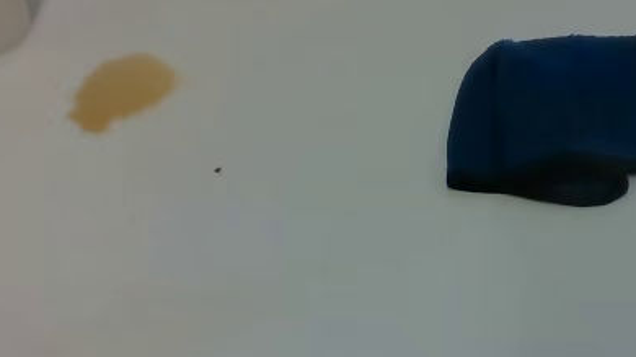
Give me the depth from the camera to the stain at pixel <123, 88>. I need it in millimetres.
Around 636 millimetres.

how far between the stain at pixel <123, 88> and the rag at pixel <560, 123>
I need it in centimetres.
Around 27.8 centimetres.

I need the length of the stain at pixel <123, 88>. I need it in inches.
Around 2.7 inches.

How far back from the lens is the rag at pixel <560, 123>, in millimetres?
Around 604 millimetres.

